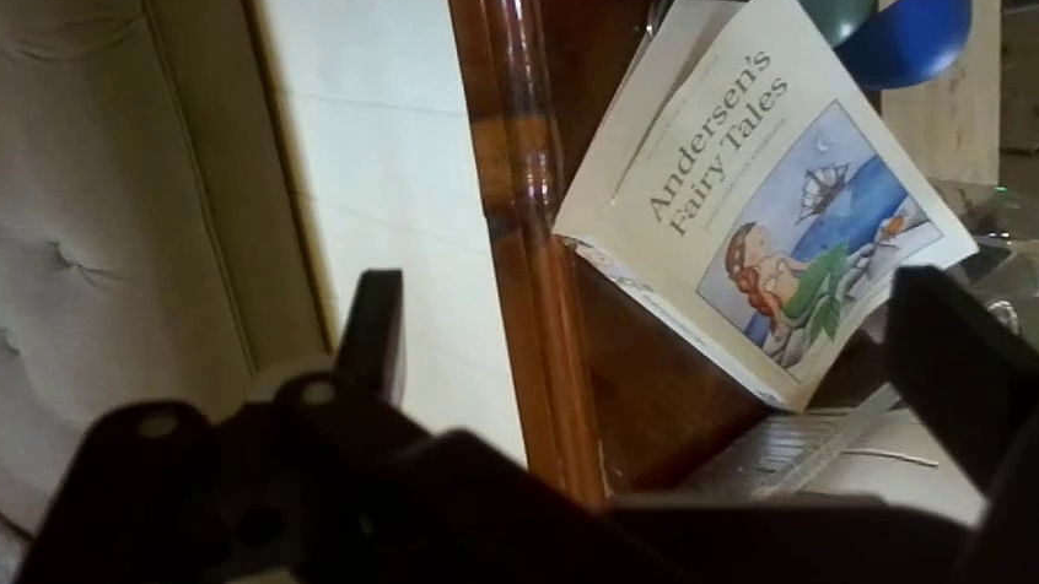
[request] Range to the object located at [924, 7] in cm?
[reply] Roughly 42.5cm
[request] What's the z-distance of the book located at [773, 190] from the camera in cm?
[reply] Roughly 39.3cm
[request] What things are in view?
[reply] Book, wooden table, beige upholstery, blue and green items, clear plastic, gripper
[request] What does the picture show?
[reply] A gripper's view of a copy of Andersen's Fairy Tales, with a mermaid and a ship on its cover, lying on a wooden table.
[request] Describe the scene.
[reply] A worn paperback lies at an angle on a dark, glossy wooden surface, with shiny blue and green items and some clear plastic nearby. To the left are a pale floor and beige tufted upholstery. The dark jaws of a gripper fill much of the foreground.
